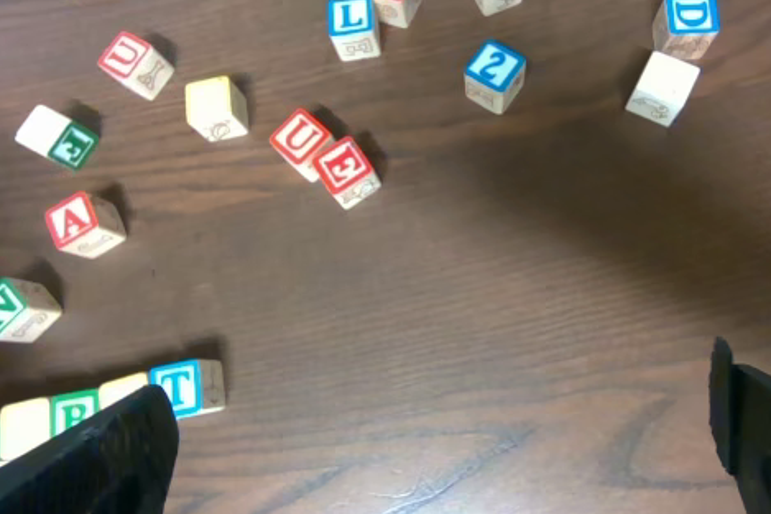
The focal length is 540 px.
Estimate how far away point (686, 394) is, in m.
0.307
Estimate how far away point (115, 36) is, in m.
0.409
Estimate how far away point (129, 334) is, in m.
0.347
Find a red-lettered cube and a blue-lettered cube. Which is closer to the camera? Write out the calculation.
Red-lettered cube: at (303, 137), depth ≈ 33.8 cm
Blue-lettered cube: at (189, 378), depth ≈ 30.5 cm
Comparison: 30.5 < 33.8
Answer: blue-lettered cube
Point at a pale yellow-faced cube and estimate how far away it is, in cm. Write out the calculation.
Pixel: (216, 102)
Opposite edges: (210, 80), (221, 139)
Apparent size = √((221 - 210)² + (139 - 80)²) = 60 px
Real size ≈ 4.0 cm
Depth = focal length × real size / apparent size = 540 × 4.0 / 60 = 36.0 cm
